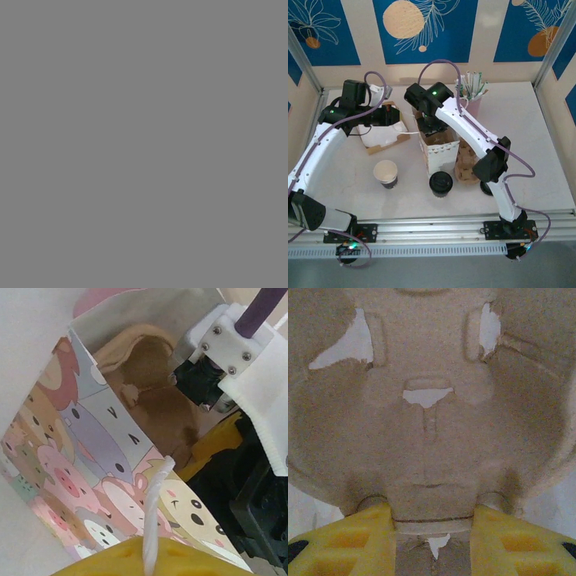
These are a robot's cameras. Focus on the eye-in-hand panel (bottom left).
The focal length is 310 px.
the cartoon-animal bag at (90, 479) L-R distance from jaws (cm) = 3.9 to the left
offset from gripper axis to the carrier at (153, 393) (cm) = 0.3 to the right, 0.1 up
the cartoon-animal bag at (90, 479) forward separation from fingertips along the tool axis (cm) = 10.7
